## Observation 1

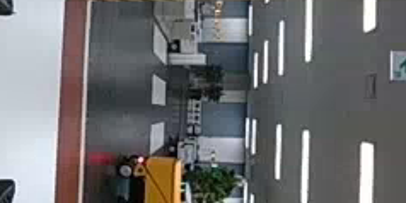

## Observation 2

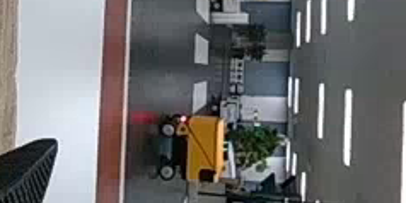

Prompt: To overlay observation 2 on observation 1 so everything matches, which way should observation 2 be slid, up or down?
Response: Down

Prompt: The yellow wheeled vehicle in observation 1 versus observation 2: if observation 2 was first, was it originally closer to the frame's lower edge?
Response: No

